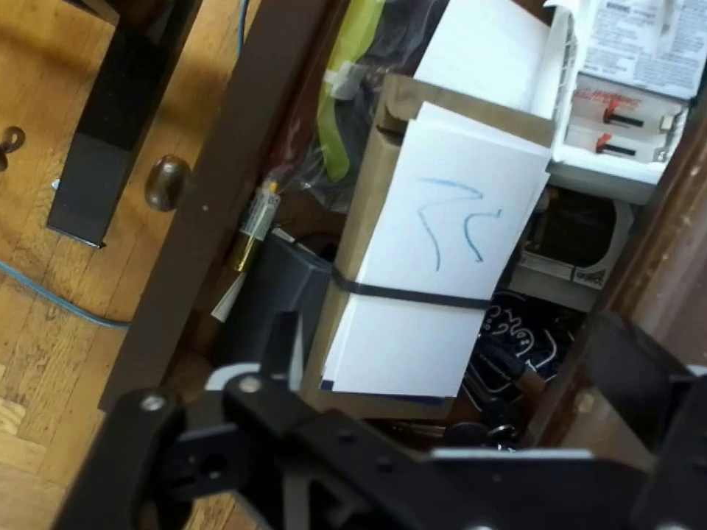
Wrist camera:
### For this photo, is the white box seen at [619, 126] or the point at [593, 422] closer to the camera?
the point at [593, 422]

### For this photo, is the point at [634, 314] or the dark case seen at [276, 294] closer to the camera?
the point at [634, 314]

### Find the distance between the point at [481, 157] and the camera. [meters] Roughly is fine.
0.24 m

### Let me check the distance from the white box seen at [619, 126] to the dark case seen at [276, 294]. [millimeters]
183 mm

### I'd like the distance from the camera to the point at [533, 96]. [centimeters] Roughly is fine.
26 cm

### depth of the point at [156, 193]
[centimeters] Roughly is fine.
25 cm

